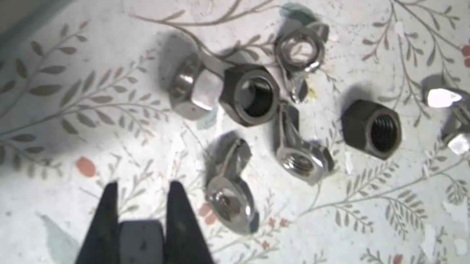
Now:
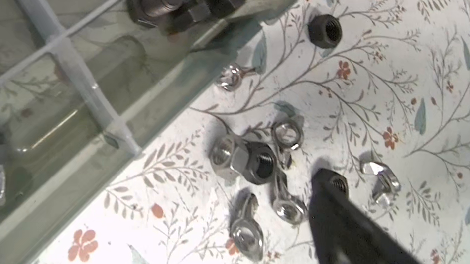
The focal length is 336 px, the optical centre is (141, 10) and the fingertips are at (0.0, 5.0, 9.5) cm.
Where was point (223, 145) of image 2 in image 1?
[187, 69]
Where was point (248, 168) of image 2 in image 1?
[231, 103]
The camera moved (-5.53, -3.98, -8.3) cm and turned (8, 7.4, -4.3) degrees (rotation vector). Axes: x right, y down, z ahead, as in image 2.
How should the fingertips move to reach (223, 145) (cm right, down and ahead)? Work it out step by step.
Match in image 1: (187, 69)
Lens distortion: small
Corrected for the turn = (187, 69) rotated by (-8, -7.4, 4.3) degrees = (138, 120)
Parallax in x = 138 − 223 = -85 px
Pixels from centre = 138 − 141 = -3 px
Depth = (focal length × move right − pixels from centre × move ahead) / parallax = (336 × (-5.53) − (-3) × (-8.3)) / (-85) = (-1858.08 − 24.9) / (-85) = -1882.98 / (-85) = 22.2 cm
Right of the camera ≈ 5.4 cm
Down from the camera ≈ 8.3 cm
Offset = (right, down, depth) − fingertips = (5.4, 8.3, 22.2) − (0.0, 5.0, 9.5) = (5.4, 3.3, 12.7) cm
Between the fingers? no
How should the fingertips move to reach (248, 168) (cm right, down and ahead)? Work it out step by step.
Match in image 1: (231, 103)
Lens distortion: small
Corrected for the turn = (231, 103) rotated by (-8, -7.4, 4.3) degrees = (180, 158)
Parallax in x = 180 − 248 = -68 px
Pixels from centre = 180 − 141 = 39 px
Depth = (focal length × move right − pixels from centre × move ahead) / parallax = (336 × (-5.53) − 39 × (-8.3)) / (-68) = (-1858.08 − (-323.7)) / (-68) = -1534.38 / (-68) = 22.6 cm
Right of the camera ≈ 7.2 cm
Down from the camera ≈ 10.0 cm
Offset = (right, down, depth) − fingertips = (7.2, 10.0, 22.6) − (0.0, 5.0, 9.5) = (7.2, 5.0, 13.1) cm
Between the fingers? no
